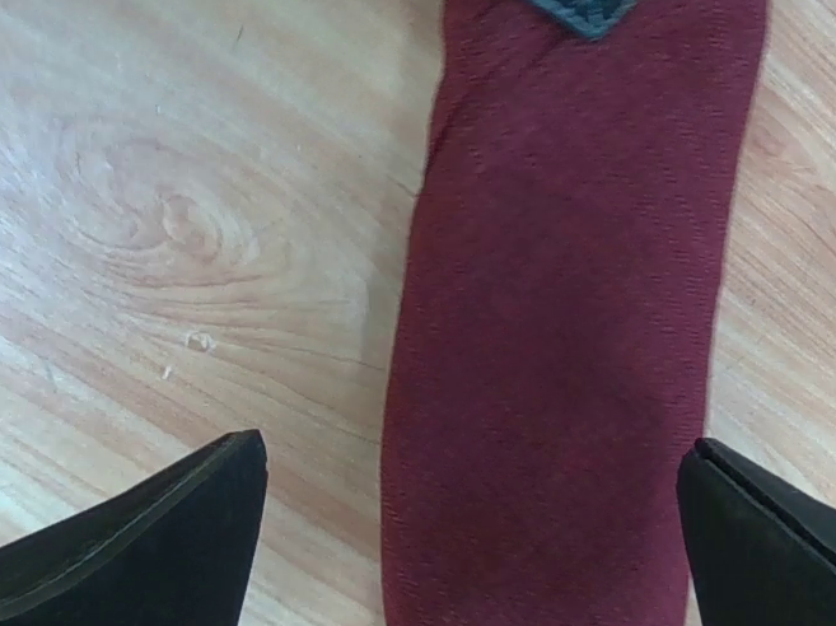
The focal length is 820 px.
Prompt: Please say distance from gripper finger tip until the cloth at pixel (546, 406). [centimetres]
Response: 2.1

